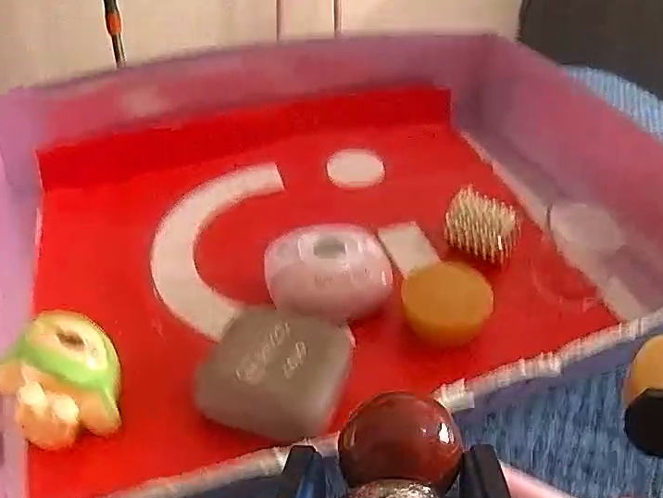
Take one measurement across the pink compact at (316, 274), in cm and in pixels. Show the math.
Real size ≈ 5.1 cm
Endpoints: (265, 274), (392, 274)
Size in the image = 392 - 265 = 127 px
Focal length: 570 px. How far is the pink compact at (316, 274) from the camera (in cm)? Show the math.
Distance from the camera = focal length * real size / size in the image = 570 * 5.1 / 127 = 22.9 cm
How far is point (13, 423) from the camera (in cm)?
18.0
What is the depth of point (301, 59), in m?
0.301
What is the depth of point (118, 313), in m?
0.227
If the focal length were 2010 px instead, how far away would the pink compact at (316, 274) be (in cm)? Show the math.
Distance from the camera = focal length * real size / size in the image = 2010 * 5.1 / 127 = 80.7 cm
